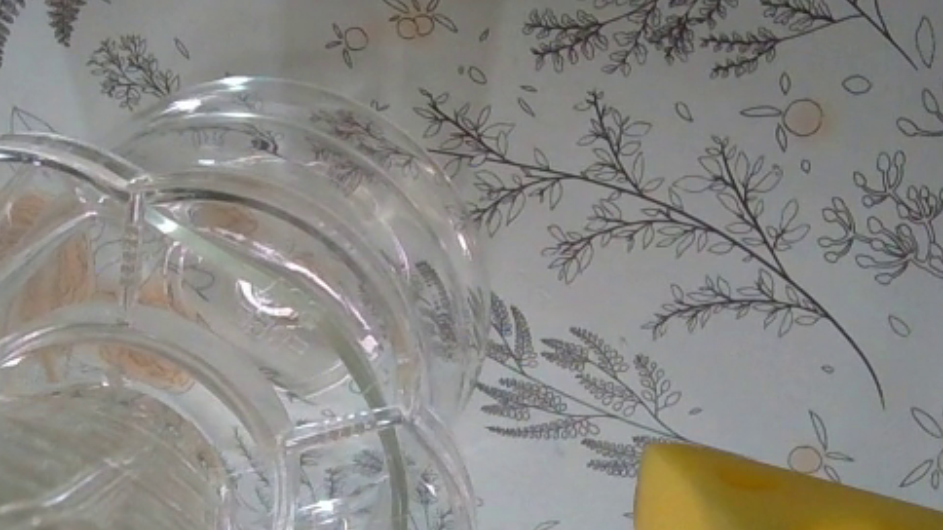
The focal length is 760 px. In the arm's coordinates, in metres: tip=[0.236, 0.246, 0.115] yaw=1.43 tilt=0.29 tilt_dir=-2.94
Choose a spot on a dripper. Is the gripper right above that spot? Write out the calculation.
Dripper: pixel (201, 291)
Going straight down, the gripper lands at: (425, 268)
Error right in the picture ~ -0.058 m
Error up in the picture ~ -0.006 m
Picture right, in the arm's axes = (cos(yaw), sin(yaw)) = (cos(1.43), sin(1.43)) = (0.140, 0.990)
Picture up, in the arm's axes = (-sin(yaw), cos(yaw)) = (-0.990, 0.140)
Move = error right * picture right + error up * picture up = -0.058 * (0.140, 0.990) + (-0.006) * (-0.990, 0.140) = (-0.002, -0.058) m
New position = tip + move = (0.236, 0.246) + (-0.002, -0.058) = (0.234, 0.188) m
Distance to move = sqrt((-0.002)**2 + (-0.058)**2) = 0.058 m
Lined up (within 0.02 m)? 0.058 >= 0.02, so no
